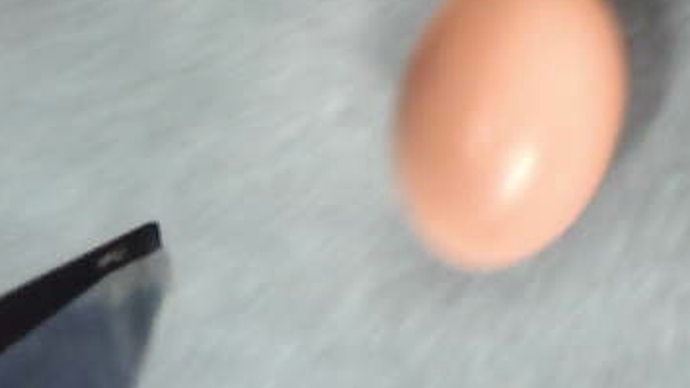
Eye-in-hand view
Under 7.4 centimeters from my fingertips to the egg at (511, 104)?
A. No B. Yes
B. Yes
